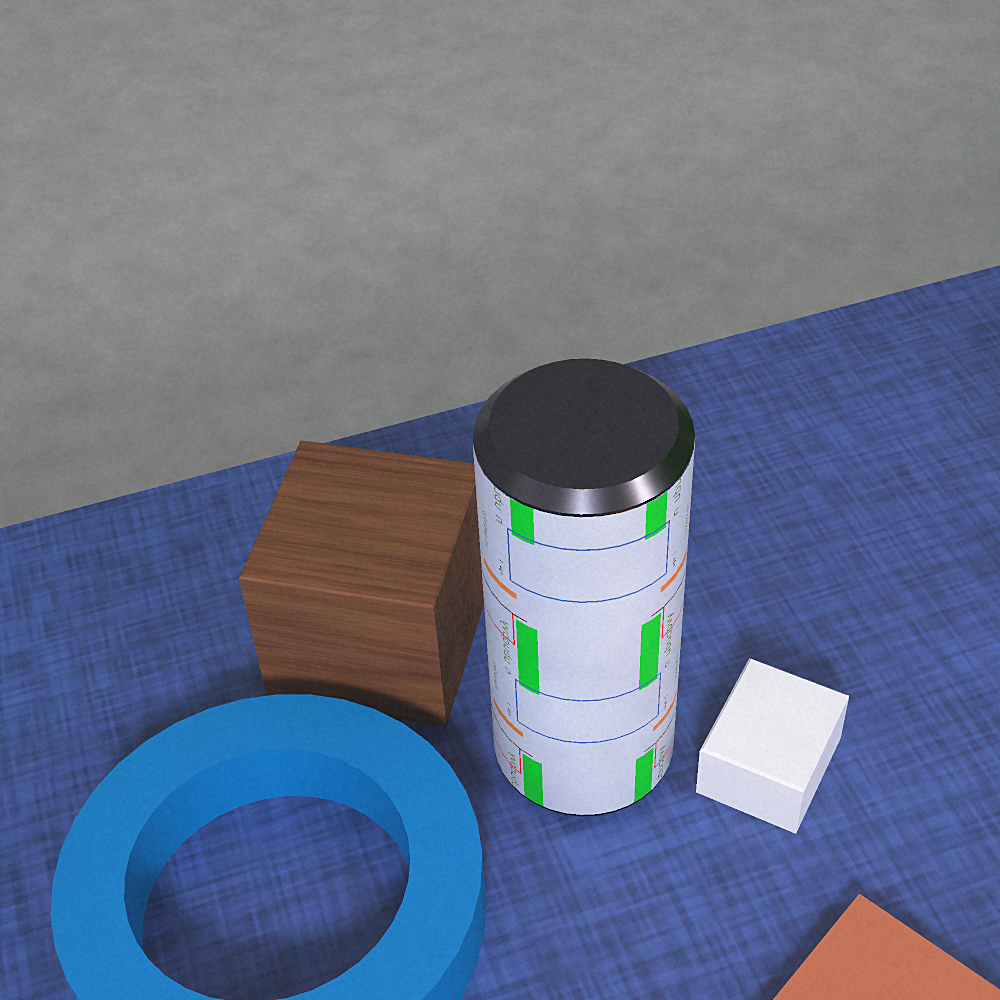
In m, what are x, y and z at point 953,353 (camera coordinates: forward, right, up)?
(0.586, 0.168, 0.054)

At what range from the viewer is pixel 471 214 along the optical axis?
2.199 metres

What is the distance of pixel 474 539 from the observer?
0.481m

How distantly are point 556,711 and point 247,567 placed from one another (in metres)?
0.100

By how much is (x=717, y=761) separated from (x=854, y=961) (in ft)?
0.211

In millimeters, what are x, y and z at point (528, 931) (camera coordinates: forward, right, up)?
(431, 8, -118)

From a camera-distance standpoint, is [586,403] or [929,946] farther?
[929,946]

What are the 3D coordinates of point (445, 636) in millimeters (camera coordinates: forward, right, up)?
(458, -16, -40)

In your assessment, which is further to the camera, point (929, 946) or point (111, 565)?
point (111, 565)

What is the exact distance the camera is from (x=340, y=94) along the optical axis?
2.424 metres

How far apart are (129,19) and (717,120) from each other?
39.29 inches

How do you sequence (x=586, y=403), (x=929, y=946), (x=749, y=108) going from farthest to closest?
(x=749, y=108) → (x=929, y=946) → (x=586, y=403)

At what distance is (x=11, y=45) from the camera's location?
256.3 cm

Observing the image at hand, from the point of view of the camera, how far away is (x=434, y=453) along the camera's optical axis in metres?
0.560

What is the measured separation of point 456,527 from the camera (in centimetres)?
45.7

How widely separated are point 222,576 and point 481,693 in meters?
0.100

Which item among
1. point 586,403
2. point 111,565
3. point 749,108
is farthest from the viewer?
point 749,108

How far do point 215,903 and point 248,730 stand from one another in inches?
1.91

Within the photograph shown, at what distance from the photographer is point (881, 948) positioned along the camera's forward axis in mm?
415

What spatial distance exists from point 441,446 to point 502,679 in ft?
0.511

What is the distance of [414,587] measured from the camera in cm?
44.2

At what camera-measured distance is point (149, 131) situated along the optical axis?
2374mm
